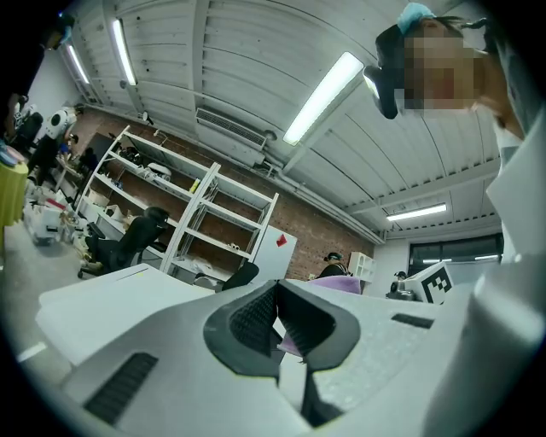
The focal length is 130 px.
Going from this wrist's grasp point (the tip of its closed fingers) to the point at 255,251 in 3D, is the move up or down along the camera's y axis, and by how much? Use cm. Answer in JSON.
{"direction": "down", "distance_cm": 40.6}

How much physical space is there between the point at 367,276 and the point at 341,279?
4000 millimetres

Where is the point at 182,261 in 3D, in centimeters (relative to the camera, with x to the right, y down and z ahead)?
(-115.6, 57.1, 139.4)

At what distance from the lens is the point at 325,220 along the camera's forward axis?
3056 millimetres

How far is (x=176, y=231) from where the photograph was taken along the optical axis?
4.484ft

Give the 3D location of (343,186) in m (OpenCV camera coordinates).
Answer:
(1.460, -0.640, 2.504)

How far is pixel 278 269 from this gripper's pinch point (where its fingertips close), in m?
1.837

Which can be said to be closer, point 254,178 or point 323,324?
point 323,324

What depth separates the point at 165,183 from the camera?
140.4 cm

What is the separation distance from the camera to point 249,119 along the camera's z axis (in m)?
1.774

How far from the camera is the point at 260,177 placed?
8.670ft

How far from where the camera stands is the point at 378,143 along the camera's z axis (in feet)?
4.489

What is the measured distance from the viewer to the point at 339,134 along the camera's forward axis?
1534mm

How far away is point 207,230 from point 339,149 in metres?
2.547

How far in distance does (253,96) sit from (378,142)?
72.66 inches

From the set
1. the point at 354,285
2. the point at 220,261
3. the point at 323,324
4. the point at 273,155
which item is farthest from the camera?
the point at 273,155

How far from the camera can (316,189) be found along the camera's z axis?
2.982 m

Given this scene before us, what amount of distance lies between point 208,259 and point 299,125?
2.382 metres

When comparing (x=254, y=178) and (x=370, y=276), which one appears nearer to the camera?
(x=254, y=178)

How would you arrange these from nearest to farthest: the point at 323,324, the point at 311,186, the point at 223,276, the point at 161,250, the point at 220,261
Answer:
the point at 323,324 < the point at 161,250 < the point at 223,276 < the point at 220,261 < the point at 311,186

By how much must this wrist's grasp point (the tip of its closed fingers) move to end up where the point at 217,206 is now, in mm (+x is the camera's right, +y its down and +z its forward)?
(-754, -193, 1497)

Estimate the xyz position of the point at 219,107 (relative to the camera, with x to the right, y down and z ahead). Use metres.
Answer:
(-0.901, -1.818, 1.663)

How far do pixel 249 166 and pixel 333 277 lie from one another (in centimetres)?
259.3

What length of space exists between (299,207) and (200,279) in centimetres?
228.8

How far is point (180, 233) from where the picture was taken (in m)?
1.389

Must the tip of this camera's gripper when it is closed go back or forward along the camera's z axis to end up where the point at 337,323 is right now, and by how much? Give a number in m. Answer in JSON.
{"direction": "back", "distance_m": 0.053}

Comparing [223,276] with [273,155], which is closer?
[223,276]
